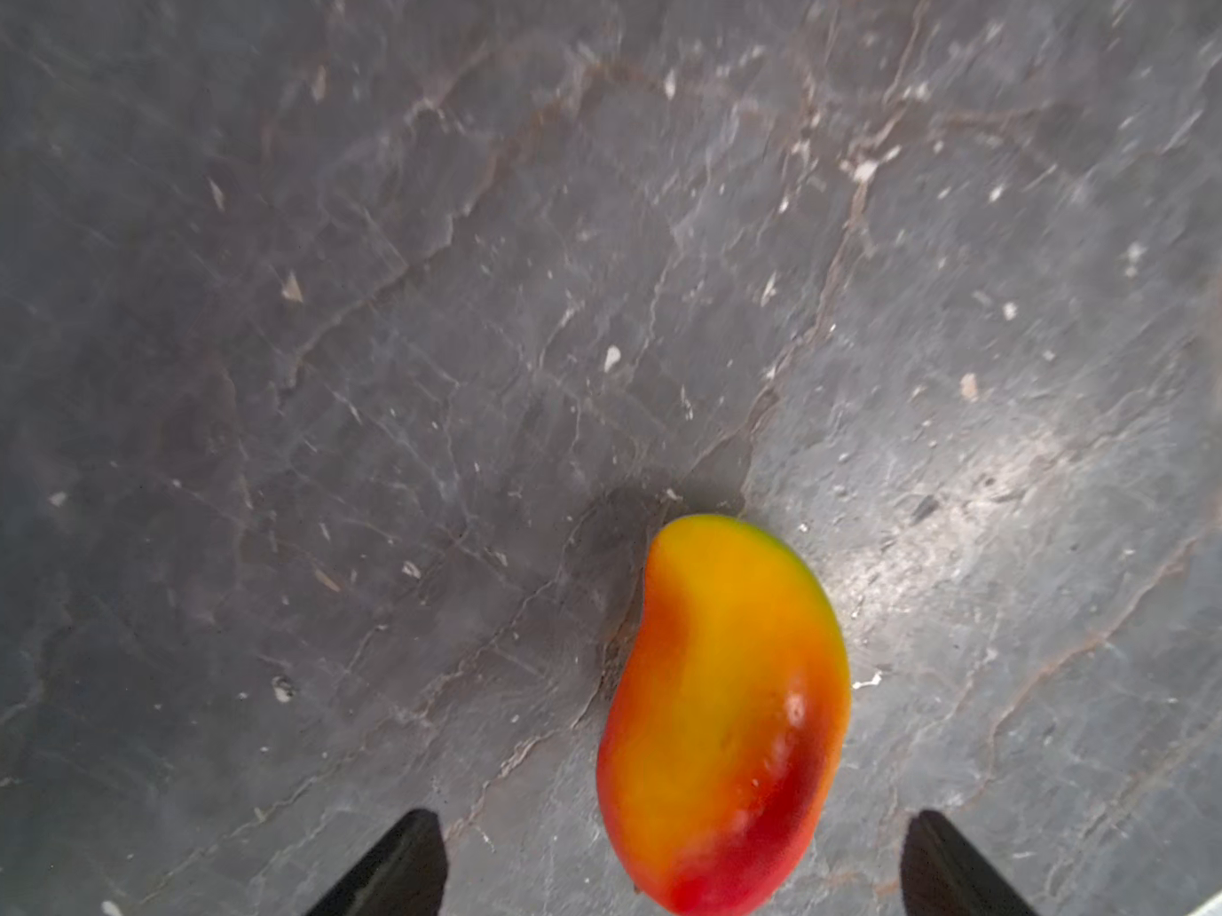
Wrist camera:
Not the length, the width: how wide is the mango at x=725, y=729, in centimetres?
The true width of the mango at x=725, y=729 is 4.8 centimetres.
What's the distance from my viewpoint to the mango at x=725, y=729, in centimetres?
From the lens, the mango at x=725, y=729 is about 11.5 centimetres away.
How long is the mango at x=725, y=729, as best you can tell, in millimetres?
The longest side of the mango at x=725, y=729 is approximately 77 millimetres.
